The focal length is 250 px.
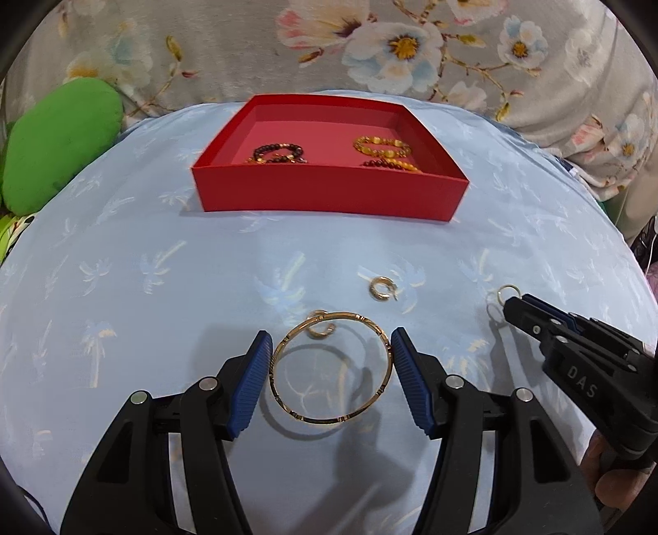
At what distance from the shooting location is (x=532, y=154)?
0.431 metres

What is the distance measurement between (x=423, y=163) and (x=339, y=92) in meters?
0.279

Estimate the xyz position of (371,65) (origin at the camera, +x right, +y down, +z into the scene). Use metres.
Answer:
(0.090, -0.433, 0.411)

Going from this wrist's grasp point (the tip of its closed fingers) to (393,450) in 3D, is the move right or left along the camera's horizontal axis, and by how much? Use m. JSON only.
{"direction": "right", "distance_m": 0.035}

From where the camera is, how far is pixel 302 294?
0.167 metres

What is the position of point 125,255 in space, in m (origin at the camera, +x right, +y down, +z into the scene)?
(-0.180, -0.011, 0.170)

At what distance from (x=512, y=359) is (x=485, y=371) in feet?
0.096

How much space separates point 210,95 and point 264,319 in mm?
538

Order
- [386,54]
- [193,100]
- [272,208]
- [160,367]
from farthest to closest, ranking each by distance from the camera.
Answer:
[193,100]
[386,54]
[272,208]
[160,367]

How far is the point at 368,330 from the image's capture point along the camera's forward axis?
0.154 meters

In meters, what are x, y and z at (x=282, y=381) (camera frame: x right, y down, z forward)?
(-0.026, 0.064, 0.130)

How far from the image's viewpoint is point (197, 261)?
174 millimetres

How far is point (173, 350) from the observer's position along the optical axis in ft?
0.430

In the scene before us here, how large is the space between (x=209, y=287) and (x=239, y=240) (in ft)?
0.152

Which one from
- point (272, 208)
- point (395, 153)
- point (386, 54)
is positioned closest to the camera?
point (272, 208)

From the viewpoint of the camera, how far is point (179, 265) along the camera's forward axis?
17.0 cm

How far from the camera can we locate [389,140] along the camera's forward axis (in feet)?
1.062

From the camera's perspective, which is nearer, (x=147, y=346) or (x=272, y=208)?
(x=147, y=346)

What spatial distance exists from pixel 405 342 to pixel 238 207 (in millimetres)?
176

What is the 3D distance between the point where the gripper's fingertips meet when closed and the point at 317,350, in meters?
0.020

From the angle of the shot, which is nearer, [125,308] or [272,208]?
[125,308]

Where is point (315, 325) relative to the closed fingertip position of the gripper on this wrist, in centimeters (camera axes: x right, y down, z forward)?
(-0.9, 0.1, 2.2)

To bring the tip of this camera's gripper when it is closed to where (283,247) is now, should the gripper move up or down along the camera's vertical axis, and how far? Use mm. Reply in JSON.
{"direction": "up", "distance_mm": 49}

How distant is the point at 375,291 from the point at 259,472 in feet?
0.443

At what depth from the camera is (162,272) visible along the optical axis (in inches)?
6.48

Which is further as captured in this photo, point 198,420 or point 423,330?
point 423,330

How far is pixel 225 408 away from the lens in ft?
0.206
